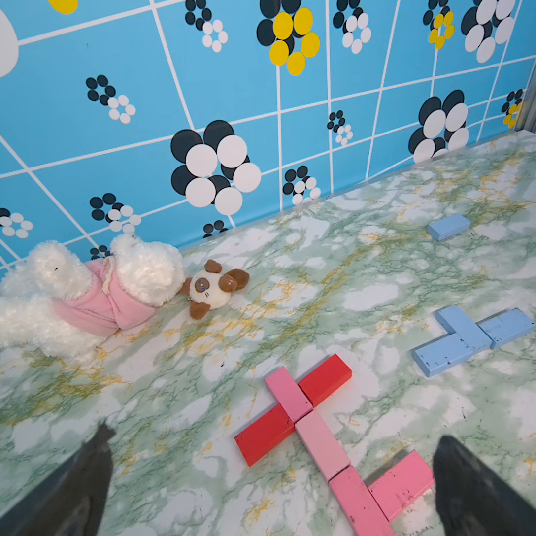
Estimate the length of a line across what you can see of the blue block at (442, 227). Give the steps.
True size ≈ 6.6 cm
Endpoints: (429, 233), (467, 219)
Size in the image = √((467 - 429)² + (233 - 219)²) = 40 px
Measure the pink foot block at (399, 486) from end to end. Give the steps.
True size ≈ 6.0 cm
Endpoints: (378, 505), (426, 464)
Size in the image = √((426 - 378)² + (505 - 464)²) = 63 px
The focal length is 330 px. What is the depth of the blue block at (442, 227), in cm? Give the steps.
Distance from the camera = focal length × true size / size in the image = 330 × 6.6 / 40 = 54.5 cm
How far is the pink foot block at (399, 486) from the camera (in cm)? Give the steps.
Distance from the camera = focal length × true size / size in the image = 330 × 6.0 / 63 = 31.4 cm
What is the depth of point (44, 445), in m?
0.399
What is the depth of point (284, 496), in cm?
33.2
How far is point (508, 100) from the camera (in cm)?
76.7
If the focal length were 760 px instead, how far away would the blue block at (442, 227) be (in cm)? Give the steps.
Distance from the camera = focal length × true size / size in the image = 760 × 6.6 / 40 = 125.4 cm
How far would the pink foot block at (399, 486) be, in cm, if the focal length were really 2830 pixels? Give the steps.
Distance from the camera = focal length × true size / size in the image = 2830 × 6.0 / 63 = 269.5 cm
